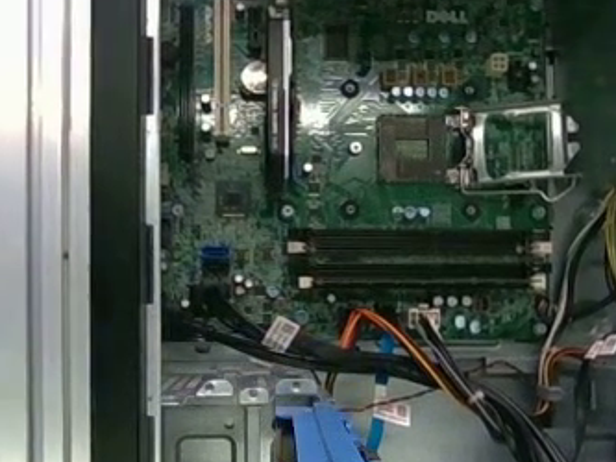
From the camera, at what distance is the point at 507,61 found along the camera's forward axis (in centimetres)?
47.1

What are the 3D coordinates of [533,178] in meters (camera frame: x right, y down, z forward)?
(0.135, -0.031, 0.450)

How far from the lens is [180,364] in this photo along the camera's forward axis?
1.444 feet

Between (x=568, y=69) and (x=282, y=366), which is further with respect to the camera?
(x=568, y=69)

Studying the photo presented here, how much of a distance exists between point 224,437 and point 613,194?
281mm

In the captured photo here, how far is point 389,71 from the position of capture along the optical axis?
459 mm

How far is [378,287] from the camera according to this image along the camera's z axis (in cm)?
44.2

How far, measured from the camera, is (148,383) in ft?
0.944

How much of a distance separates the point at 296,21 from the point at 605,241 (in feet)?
0.754

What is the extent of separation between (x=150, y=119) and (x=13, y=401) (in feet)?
0.786

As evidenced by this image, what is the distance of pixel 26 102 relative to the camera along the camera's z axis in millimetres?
466

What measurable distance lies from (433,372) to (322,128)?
0.539 ft

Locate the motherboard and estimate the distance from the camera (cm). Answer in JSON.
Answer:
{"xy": [402, 165], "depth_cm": 45.7}

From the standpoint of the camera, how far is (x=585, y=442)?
15.63 inches

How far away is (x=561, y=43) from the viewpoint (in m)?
0.472

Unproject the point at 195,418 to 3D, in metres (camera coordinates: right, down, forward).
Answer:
(-0.070, 0.116, 0.445)

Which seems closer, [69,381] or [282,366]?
[282,366]

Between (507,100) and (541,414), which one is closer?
(541,414)
